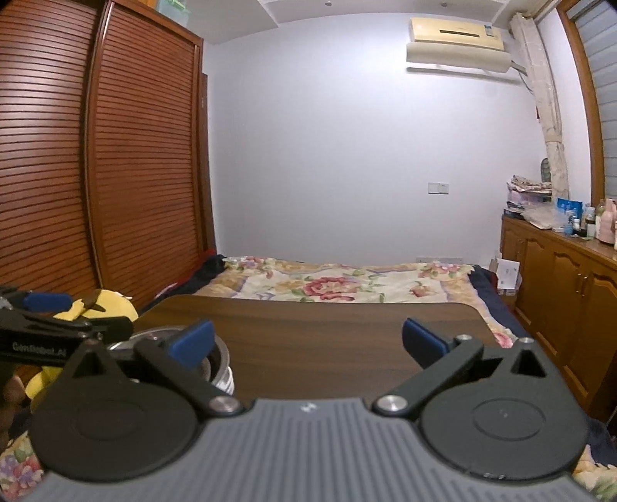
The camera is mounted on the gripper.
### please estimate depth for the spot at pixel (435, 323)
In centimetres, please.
45.6 cm

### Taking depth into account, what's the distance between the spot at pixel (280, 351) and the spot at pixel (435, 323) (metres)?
0.267 m

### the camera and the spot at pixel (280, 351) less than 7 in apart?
no

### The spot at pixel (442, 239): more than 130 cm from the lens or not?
yes

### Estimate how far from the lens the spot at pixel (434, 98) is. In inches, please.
72.8 in

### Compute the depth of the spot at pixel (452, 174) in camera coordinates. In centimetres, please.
197.2 cm

